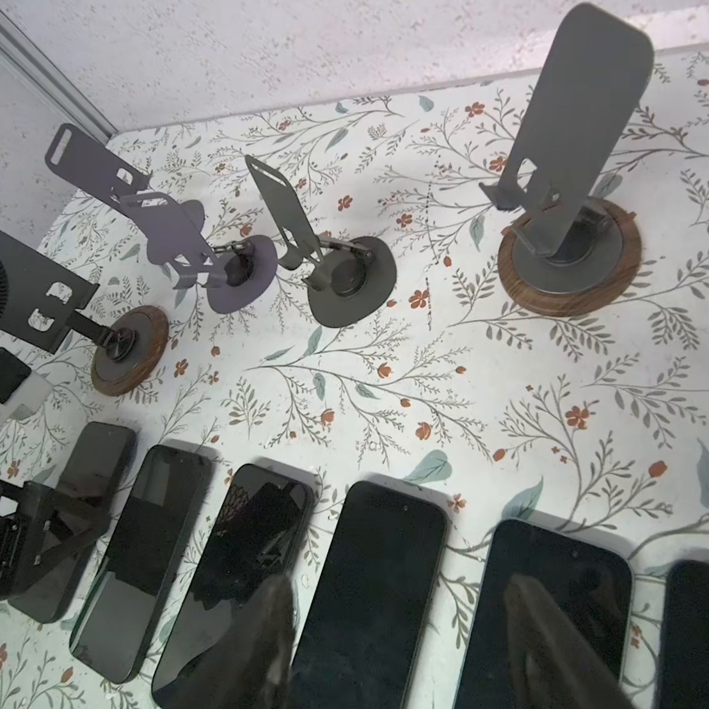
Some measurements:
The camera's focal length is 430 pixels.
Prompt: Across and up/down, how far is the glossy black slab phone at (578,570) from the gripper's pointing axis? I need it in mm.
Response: Right: 92 mm / down: 101 mm

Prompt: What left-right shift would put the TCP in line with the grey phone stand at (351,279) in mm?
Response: Left: 37 mm

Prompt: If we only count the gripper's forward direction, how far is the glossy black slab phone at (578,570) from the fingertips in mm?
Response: 87 mm

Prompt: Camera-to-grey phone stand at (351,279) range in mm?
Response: 360 mm

